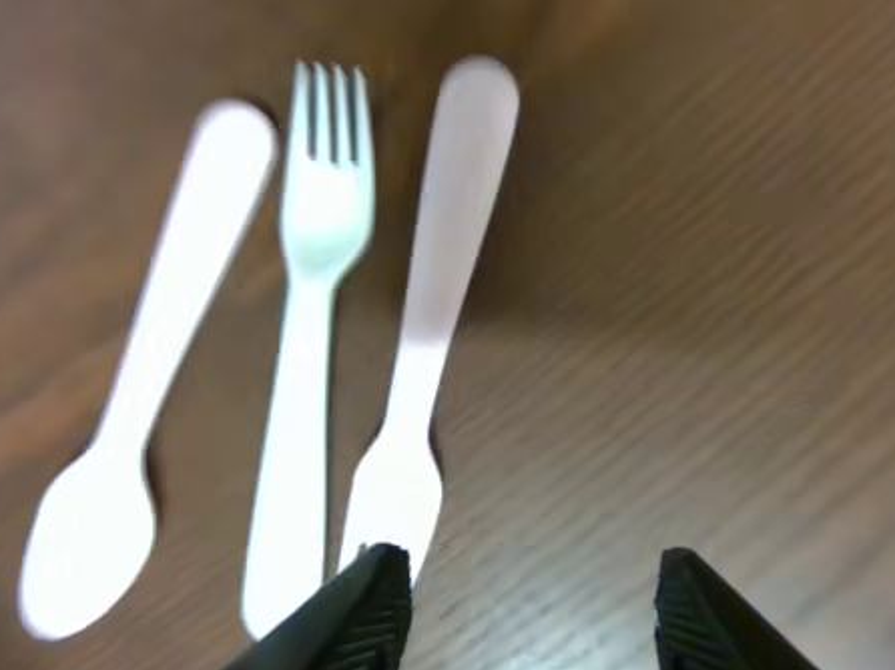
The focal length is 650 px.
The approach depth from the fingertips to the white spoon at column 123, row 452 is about 8.9 centimetres.
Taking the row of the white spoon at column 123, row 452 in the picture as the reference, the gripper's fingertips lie below it.
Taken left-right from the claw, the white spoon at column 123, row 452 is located 12.1 centimetres to the left.
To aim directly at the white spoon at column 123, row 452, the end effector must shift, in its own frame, down.
